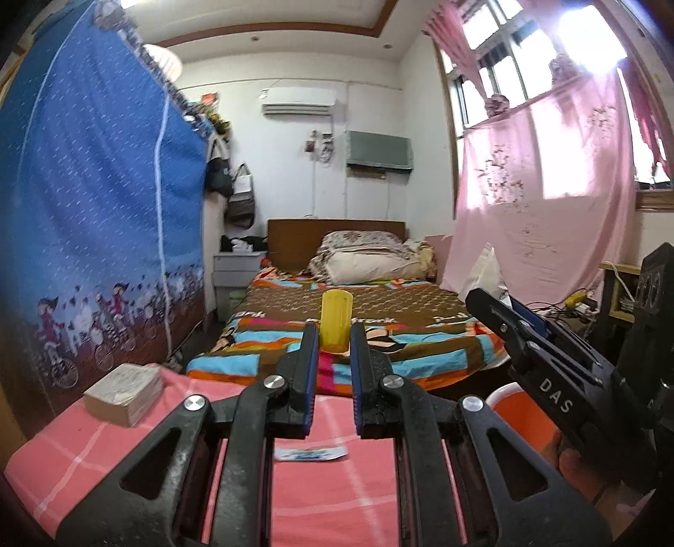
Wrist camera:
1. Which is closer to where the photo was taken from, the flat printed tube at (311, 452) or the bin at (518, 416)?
flat printed tube
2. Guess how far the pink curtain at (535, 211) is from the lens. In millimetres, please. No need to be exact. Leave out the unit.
1054
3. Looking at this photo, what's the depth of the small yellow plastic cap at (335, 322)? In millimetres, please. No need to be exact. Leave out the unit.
118
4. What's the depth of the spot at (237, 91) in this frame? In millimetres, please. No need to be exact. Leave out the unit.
2354
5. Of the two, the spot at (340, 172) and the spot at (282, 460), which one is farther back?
spot at (340, 172)
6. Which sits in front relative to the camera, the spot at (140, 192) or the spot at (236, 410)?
spot at (236, 410)
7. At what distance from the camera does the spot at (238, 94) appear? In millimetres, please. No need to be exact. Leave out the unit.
2358
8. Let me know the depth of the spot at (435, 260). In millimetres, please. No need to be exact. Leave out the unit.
2176
